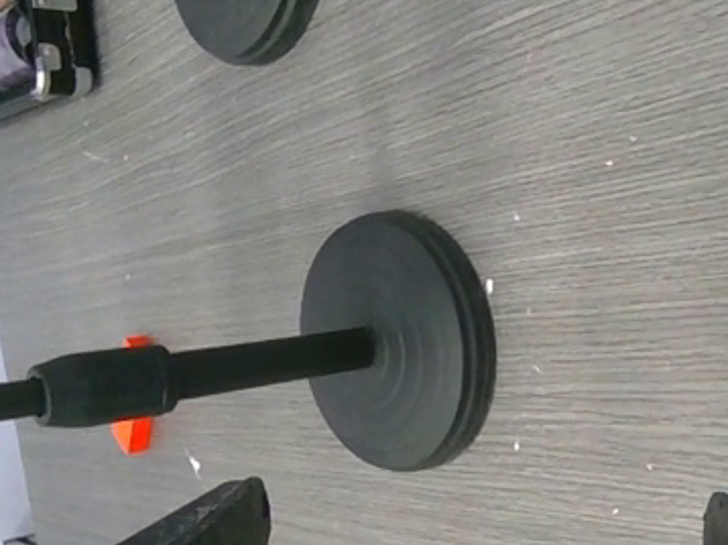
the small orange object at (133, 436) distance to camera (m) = 0.559
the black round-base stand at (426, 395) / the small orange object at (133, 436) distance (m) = 0.294
